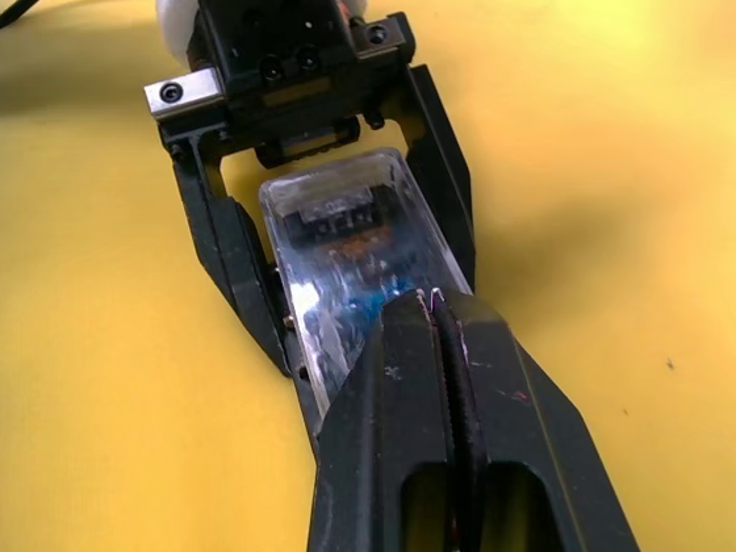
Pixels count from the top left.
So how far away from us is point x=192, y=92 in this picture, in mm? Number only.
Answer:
135
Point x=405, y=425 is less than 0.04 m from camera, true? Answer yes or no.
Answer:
No.
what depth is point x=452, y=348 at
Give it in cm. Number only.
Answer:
7.3
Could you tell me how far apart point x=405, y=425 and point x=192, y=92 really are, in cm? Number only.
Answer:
11.2
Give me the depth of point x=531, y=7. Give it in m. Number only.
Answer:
0.238
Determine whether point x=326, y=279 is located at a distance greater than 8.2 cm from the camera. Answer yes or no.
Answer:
Yes.
